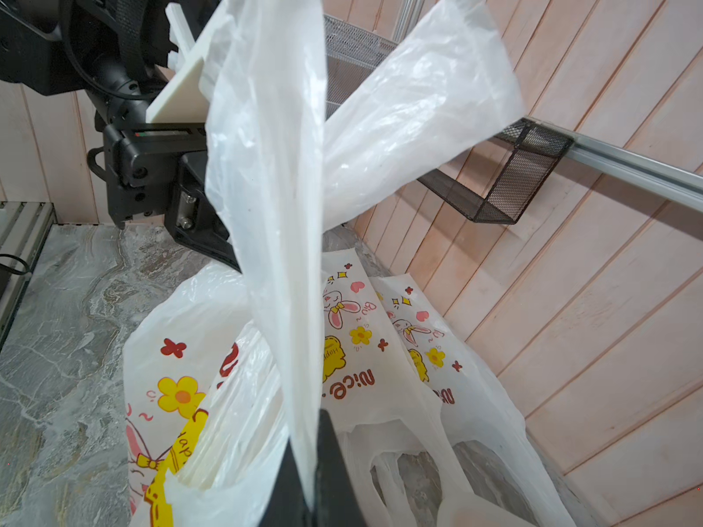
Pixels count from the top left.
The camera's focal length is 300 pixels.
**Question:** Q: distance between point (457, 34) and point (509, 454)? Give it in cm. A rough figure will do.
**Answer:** roughly 52 cm

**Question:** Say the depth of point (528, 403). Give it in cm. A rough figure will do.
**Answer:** roughly 56 cm

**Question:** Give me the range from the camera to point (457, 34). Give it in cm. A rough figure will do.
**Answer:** roughly 9 cm

